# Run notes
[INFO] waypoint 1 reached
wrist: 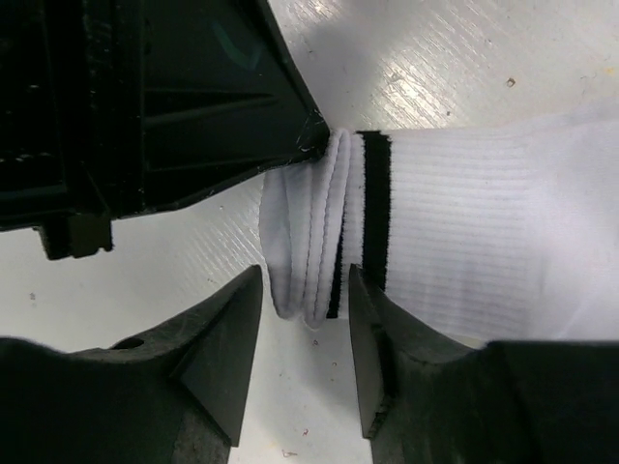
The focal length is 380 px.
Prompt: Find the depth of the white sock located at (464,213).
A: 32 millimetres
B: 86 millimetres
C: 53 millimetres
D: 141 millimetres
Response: D: 141 millimetres

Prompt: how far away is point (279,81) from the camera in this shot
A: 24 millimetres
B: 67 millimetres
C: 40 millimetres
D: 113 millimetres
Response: D: 113 millimetres

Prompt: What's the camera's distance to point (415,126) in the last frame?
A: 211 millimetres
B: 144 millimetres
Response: B: 144 millimetres

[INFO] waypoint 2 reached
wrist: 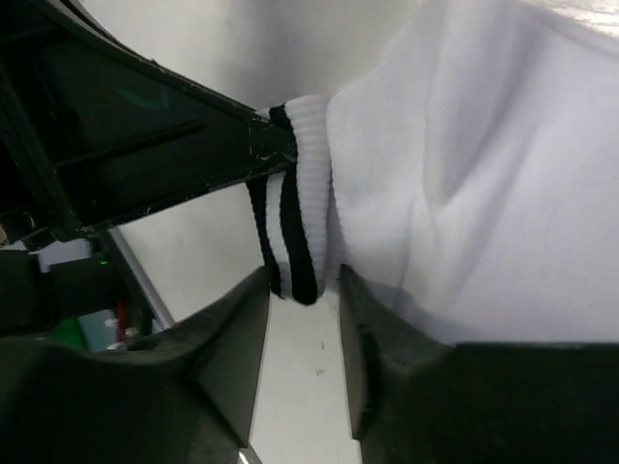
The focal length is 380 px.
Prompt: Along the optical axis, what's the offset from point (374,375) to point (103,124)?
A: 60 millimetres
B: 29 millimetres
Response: A: 60 millimetres

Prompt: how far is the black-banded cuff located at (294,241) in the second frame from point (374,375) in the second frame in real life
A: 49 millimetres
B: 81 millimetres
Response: B: 81 millimetres

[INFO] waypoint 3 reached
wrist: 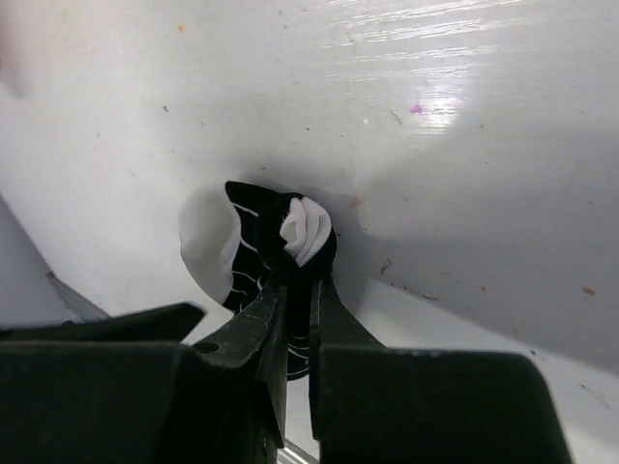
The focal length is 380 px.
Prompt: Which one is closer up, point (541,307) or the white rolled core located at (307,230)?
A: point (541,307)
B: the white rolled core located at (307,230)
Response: A: point (541,307)

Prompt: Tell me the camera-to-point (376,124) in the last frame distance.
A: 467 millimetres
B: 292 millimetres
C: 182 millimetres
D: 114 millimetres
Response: D: 114 millimetres

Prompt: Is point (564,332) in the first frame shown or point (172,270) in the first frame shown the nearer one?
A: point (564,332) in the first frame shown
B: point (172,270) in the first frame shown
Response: A: point (564,332) in the first frame shown

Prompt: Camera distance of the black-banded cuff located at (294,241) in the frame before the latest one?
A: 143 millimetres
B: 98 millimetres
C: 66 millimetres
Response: A: 143 millimetres

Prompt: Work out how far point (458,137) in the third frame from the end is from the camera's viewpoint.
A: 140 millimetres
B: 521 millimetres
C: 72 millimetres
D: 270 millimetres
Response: A: 140 millimetres

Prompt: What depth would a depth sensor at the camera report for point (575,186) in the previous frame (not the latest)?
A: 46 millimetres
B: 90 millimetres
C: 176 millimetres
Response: B: 90 millimetres

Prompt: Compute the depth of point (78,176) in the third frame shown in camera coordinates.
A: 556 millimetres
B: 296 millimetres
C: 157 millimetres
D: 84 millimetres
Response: B: 296 millimetres

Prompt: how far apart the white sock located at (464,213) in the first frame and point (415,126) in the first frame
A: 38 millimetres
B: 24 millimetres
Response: A: 38 millimetres

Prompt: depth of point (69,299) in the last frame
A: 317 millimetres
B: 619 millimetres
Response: B: 619 millimetres

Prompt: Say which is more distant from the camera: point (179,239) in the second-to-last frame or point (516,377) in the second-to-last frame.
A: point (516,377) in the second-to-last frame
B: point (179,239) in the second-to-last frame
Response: B: point (179,239) in the second-to-last frame

